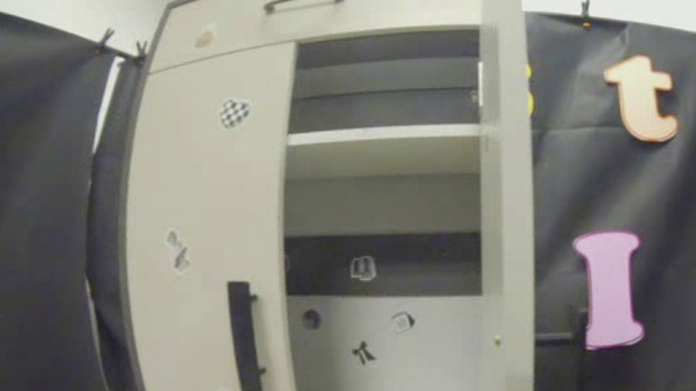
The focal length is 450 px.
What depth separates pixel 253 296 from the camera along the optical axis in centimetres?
49.6

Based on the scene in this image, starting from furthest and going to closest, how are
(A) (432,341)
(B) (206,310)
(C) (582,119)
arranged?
(C) (582,119) > (A) (432,341) > (B) (206,310)

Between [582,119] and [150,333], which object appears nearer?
[150,333]

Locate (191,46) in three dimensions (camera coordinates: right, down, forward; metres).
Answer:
(-0.254, -0.260, 0.603)

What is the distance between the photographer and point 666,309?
80.3 cm

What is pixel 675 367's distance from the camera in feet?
2.50

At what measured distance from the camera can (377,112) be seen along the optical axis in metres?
0.82

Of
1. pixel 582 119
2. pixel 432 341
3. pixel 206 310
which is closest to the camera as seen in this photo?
pixel 206 310

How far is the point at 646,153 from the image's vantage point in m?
0.90

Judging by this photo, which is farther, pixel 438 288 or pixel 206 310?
pixel 438 288

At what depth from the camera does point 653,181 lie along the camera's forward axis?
0.87 m

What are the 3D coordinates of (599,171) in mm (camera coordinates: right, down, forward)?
(594, -86, 922)

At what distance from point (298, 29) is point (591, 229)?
0.81 m

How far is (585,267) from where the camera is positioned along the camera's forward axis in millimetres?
880

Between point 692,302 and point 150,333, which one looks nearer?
point 150,333

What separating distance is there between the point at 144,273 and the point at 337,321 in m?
0.42

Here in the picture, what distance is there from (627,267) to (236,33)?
0.97 metres

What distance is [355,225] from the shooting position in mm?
846

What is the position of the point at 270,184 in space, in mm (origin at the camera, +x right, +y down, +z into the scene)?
(-95, -17, 521)

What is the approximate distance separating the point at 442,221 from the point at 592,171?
1.452ft

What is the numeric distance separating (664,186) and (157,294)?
1.08 metres

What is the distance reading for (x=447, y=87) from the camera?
76.1 cm

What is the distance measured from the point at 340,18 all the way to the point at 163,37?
307 mm
